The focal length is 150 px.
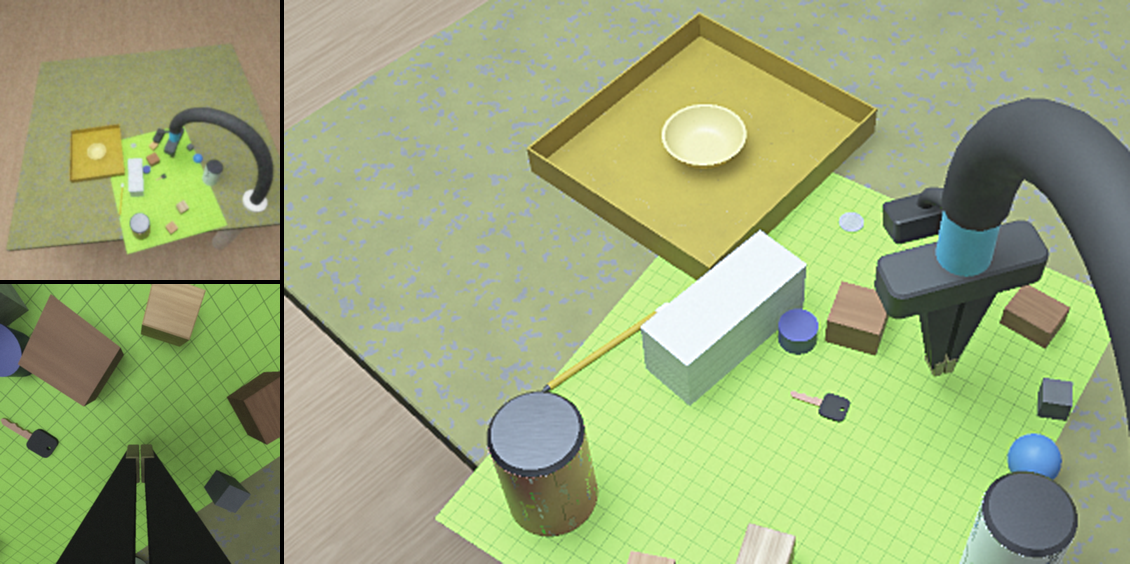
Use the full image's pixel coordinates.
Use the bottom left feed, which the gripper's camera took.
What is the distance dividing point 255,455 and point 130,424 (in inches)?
5.28

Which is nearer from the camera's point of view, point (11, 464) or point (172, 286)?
point (172, 286)

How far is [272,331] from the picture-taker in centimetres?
12.8

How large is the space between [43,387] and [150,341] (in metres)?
0.100

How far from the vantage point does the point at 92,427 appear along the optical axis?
14.7 cm

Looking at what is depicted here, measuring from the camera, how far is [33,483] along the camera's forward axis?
16.3 centimetres

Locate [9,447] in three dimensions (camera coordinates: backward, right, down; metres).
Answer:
(-0.150, -0.127, 0.023)

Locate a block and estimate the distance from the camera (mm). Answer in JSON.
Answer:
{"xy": [70, 353], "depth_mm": 98}

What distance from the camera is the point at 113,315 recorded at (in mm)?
121

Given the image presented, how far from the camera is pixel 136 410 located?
144mm

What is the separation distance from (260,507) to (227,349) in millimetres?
182

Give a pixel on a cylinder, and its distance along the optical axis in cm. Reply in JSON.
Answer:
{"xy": [12, 352], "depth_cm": 10.8}

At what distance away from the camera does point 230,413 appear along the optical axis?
147mm

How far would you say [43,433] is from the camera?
0.471 ft

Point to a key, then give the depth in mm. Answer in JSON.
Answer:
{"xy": [34, 439], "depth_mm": 145}

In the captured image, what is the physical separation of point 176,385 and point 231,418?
6.3cm

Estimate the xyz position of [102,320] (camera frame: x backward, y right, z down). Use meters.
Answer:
(-0.122, -0.029, -0.081)

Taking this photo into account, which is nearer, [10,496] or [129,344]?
[129,344]

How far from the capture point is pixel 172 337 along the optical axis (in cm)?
10.9

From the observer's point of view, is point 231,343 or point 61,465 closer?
point 231,343
